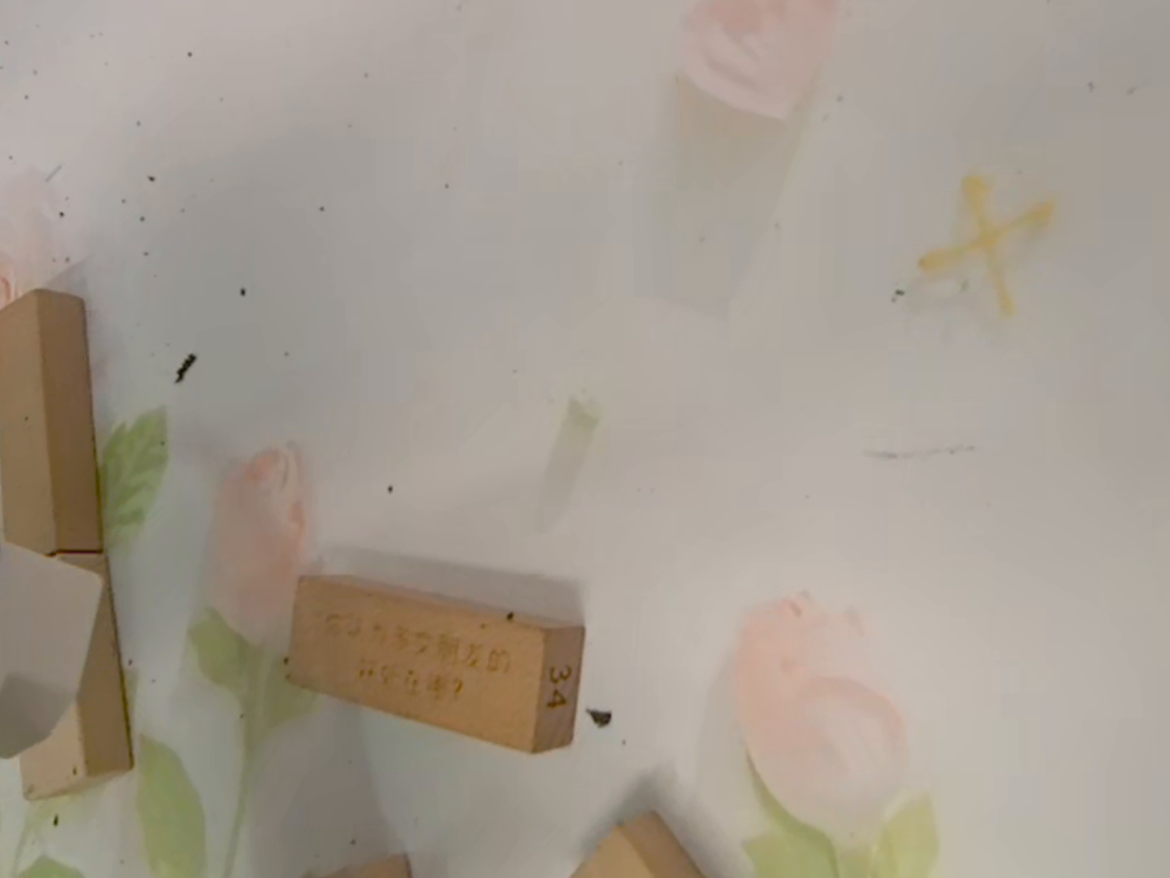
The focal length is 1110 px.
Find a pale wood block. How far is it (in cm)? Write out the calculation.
Location: (438, 660)
Edge pixels: (421, 722), (447, 600)
Size in pixels = √((447 − 421)² + (722 − 600)²) = 125 px
Actual size ≈ 2.6 cm
Depth = focal length × actual size / size in pixels = 1110 × 2.6 / 125 = 23.1 cm
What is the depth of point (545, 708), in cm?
23.4
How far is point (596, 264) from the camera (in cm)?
25.2
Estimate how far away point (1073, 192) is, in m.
0.203
